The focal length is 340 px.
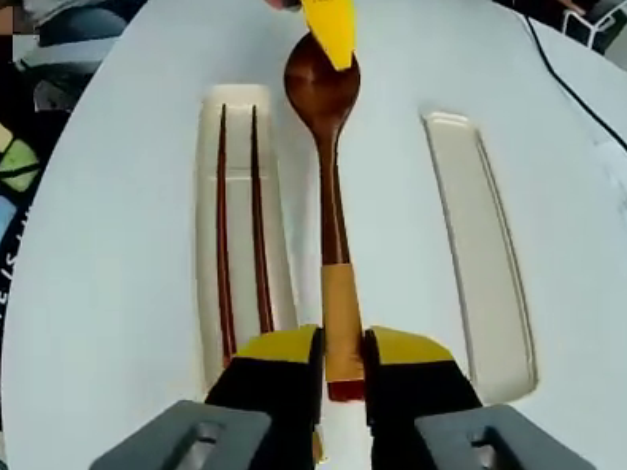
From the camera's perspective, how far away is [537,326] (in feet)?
0.658

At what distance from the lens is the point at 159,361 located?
16.1 cm

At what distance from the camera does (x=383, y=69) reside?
0.284 metres

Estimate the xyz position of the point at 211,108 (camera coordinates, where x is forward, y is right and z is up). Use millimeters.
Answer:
(228, -77, 90)

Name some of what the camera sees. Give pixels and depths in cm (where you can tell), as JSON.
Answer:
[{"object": "white table", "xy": [113, 273], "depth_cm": 17.4}, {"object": "black cable", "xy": [615, 138]}, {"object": "empty cream tray", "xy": [478, 242], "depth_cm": 22.1}, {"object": "brown wooden spoon", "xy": [332, 194]}]

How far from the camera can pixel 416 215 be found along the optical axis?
223mm

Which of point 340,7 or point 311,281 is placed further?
point 311,281

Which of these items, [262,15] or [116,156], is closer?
[116,156]

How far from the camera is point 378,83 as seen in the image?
0.896 ft

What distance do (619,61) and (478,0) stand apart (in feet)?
9.361

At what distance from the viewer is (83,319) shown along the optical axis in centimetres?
15.9

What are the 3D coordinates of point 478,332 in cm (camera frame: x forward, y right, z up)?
(19.3, 10.4, -6.8)

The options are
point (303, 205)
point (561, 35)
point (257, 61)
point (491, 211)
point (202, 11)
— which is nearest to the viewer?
point (303, 205)

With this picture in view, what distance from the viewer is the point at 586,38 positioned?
1.258 meters

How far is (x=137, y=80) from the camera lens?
23.2cm

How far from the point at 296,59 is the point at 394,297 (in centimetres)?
15.1

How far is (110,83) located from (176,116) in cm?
8.2

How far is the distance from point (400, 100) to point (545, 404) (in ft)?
0.908
